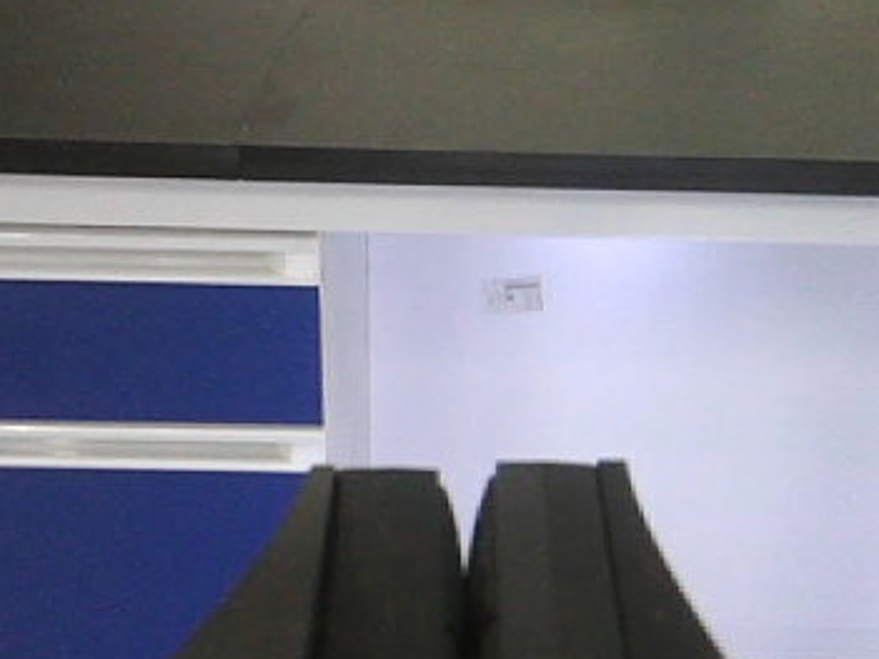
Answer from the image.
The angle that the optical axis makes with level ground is 29 deg.
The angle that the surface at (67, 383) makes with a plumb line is 0 deg.
